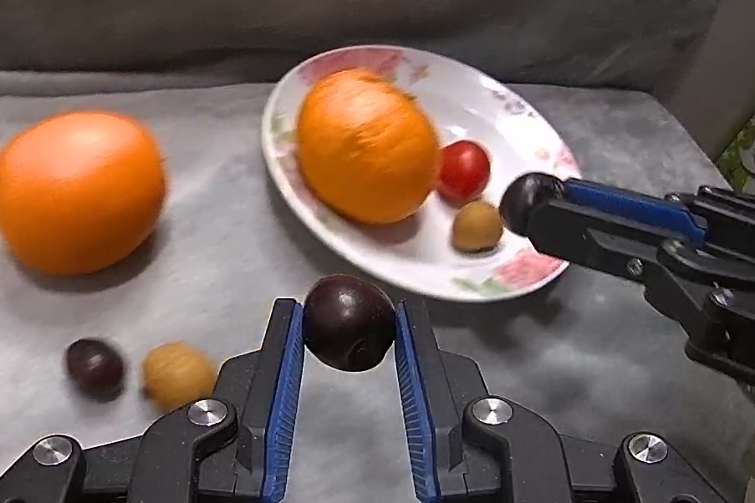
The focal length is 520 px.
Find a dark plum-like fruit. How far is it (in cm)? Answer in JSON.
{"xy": [349, 323], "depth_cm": 11.1}
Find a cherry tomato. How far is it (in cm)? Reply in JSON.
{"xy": [463, 170], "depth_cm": 26.0}
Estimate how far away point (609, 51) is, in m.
0.399
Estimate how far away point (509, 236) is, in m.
0.262
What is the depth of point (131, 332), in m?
0.185
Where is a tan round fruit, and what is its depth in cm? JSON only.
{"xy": [177, 373], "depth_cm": 15.9}
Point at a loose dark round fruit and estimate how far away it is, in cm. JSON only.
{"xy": [95, 366], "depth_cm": 15.7}
